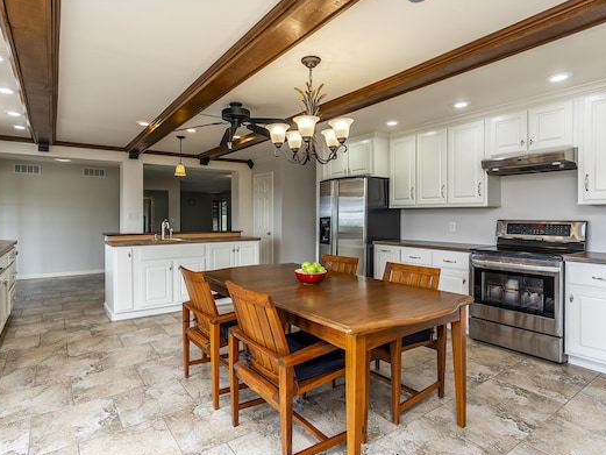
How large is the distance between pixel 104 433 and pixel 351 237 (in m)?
3.49

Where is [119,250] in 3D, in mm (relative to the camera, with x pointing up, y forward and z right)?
(-264, 4104, -2108)

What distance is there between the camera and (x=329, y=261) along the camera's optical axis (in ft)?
11.1

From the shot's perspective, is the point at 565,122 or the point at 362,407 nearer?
the point at 362,407

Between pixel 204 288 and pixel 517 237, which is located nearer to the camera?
pixel 204 288

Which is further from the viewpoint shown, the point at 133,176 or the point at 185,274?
the point at 133,176

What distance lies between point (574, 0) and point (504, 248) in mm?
2491

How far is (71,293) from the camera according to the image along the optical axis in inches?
220

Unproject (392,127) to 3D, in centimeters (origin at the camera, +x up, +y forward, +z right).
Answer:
(128, 472, 113)

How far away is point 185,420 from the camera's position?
2228 mm

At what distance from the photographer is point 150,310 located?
4.41m

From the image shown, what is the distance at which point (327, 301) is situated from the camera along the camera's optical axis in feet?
6.73

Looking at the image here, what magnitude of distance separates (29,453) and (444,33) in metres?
3.39

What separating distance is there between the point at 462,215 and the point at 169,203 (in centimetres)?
771

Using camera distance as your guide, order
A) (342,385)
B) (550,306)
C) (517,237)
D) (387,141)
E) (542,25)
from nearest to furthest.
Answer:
1. (542,25)
2. (342,385)
3. (550,306)
4. (517,237)
5. (387,141)

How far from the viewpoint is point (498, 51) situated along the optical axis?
2.49m

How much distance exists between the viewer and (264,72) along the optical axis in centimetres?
298

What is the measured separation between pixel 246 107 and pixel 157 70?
1140 millimetres

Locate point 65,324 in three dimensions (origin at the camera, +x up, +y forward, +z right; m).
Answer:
(-1.09, 4.05, -2.70)

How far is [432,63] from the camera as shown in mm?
2765

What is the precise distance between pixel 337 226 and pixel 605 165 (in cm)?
282

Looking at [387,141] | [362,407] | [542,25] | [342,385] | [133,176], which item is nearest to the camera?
[362,407]

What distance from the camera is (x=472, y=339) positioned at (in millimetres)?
3828
